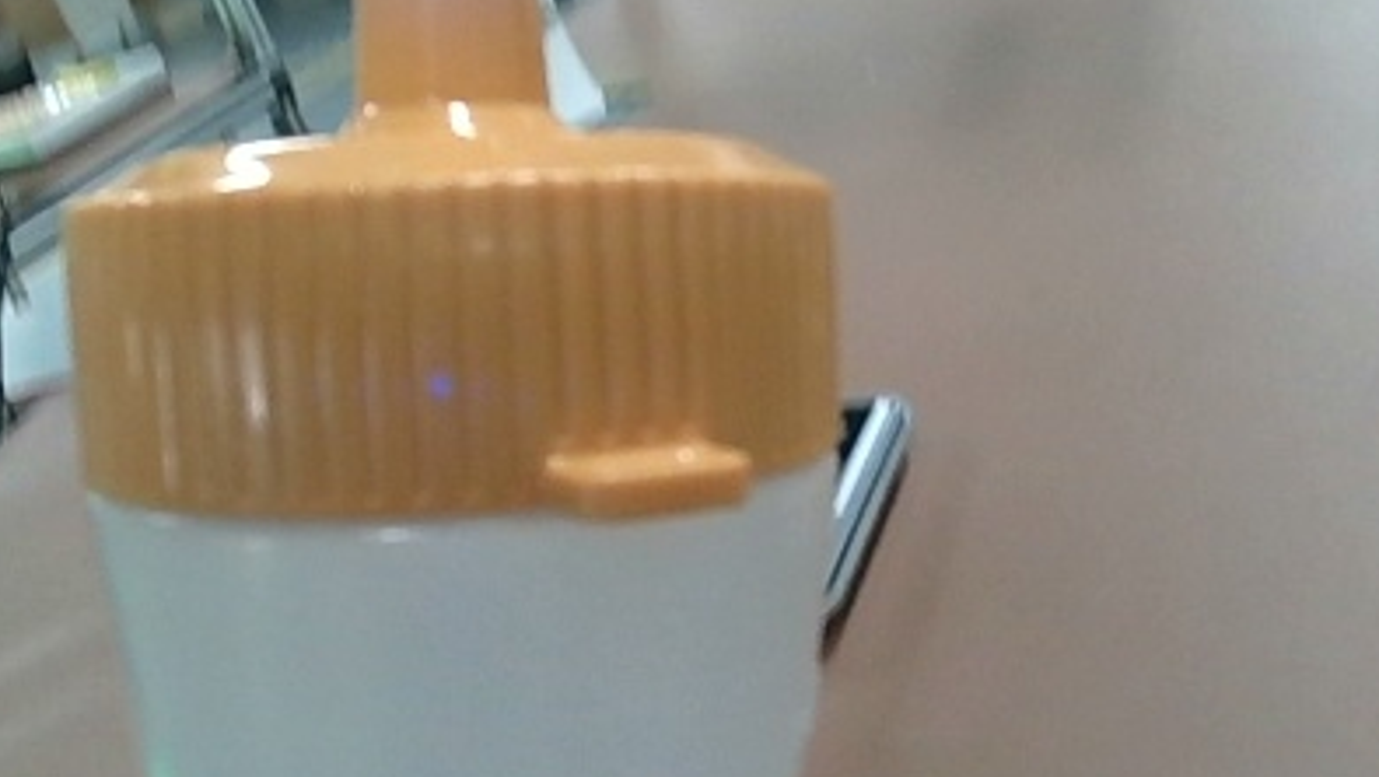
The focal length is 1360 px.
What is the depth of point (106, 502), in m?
0.076
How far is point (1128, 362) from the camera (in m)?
0.574
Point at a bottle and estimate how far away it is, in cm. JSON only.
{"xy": [456, 386], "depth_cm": 6.8}
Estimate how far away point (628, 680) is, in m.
0.073
